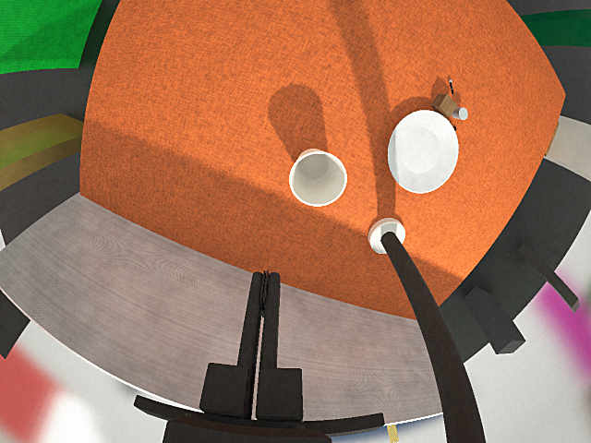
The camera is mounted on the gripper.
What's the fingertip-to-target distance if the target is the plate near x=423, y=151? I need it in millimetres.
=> About 443 millimetres.
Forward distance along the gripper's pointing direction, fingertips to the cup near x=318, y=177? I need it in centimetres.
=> 33.1 centimetres ahead.
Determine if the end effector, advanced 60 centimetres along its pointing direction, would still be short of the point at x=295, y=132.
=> no
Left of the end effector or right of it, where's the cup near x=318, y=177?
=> Looks like right.
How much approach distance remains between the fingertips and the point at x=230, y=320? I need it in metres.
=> That'd be 0.166 metres.
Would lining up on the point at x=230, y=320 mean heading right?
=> no
